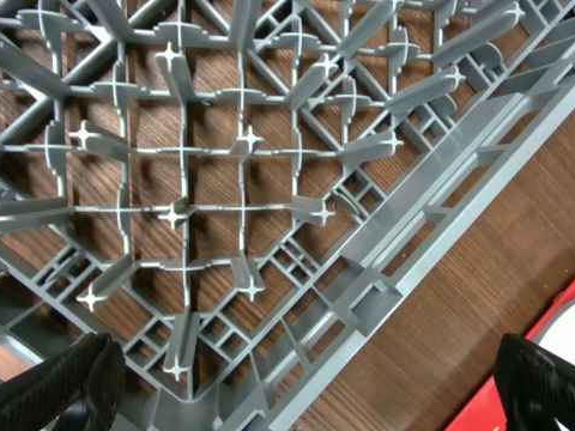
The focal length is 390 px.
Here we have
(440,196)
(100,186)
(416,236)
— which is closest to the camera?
(440,196)

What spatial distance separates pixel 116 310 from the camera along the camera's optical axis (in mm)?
269

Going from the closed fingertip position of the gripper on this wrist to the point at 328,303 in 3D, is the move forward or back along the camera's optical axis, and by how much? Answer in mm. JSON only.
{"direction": "forward", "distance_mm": 150}

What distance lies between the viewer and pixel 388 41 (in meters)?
0.28

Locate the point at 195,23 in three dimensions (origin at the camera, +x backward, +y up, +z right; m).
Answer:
(-0.265, 0.130, -0.062)

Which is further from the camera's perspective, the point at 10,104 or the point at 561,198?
the point at 561,198

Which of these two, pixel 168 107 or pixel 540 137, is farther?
pixel 168 107

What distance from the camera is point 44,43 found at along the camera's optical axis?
25.2 cm

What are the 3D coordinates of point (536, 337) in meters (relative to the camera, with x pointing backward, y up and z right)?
(-0.319, -0.104, 0.213)

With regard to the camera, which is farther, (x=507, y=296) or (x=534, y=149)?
(x=507, y=296)

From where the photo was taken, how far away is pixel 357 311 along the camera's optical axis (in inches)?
8.56

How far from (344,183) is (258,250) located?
3.16 inches

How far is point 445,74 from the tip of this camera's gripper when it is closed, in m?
0.18

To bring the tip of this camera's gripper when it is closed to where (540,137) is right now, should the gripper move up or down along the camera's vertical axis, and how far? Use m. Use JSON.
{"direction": "up", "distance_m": 0.077}

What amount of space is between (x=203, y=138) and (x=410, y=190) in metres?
0.15

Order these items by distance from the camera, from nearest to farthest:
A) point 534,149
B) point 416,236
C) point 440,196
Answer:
point 534,149 → point 440,196 → point 416,236

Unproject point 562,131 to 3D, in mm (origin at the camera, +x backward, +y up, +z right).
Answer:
(-328, 75, 243)

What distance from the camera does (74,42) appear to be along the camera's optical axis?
25.4cm

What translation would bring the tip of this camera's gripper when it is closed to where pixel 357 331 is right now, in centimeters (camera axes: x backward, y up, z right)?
(-10.1, -2.5, 3.2)

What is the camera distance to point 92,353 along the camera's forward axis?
86mm

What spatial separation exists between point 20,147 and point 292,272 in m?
0.19

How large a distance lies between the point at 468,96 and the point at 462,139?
0.07 meters

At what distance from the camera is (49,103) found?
0.797 feet

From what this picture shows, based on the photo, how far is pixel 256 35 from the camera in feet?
0.89

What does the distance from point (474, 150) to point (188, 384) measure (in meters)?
0.25

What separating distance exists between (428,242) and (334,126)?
12.0 cm

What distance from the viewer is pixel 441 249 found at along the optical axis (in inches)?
7.91
